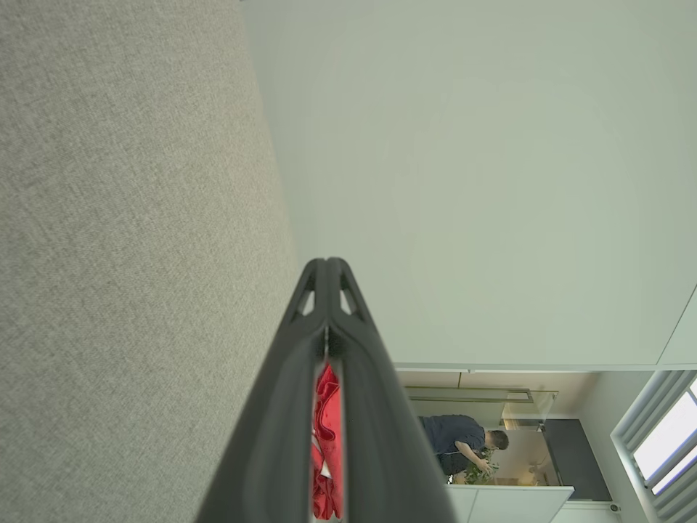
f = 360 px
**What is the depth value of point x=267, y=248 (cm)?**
about 33.9 centimetres

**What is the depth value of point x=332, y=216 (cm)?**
about 78.4 centimetres

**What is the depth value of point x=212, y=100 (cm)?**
about 23.9 centimetres

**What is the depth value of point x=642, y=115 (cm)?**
about 63.9 centimetres

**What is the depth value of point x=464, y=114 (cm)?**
about 65.1 centimetres

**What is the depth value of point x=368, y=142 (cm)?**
about 68.7 centimetres

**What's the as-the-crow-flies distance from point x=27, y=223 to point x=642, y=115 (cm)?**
about 85.9 centimetres

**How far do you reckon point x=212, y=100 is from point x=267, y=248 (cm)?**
about 14.4 centimetres

